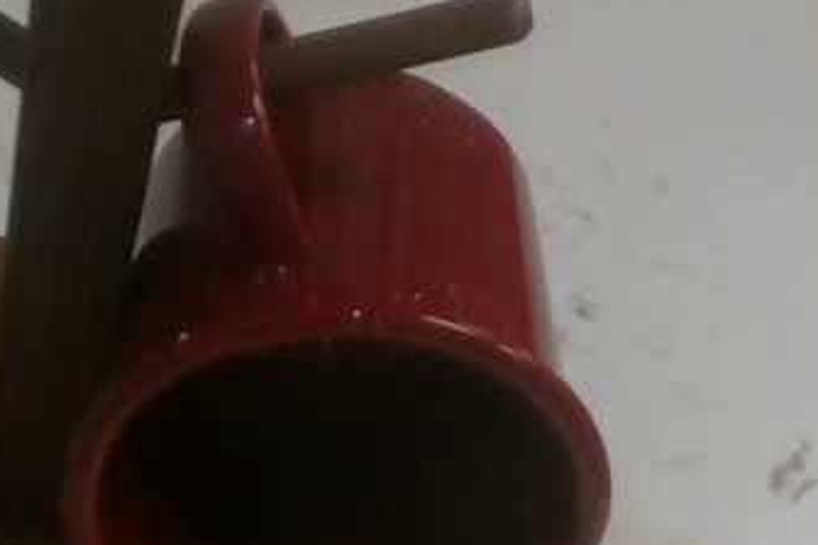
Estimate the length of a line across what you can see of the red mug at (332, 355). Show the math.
Physical size ≈ 8.8 cm
Edges: (129, 300), (593, 427)
Size in the image = √((593 − 129)² + (427 − 300)²) = 481 px
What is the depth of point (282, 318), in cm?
24.1
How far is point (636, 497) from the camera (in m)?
0.404
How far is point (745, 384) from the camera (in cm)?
44.3
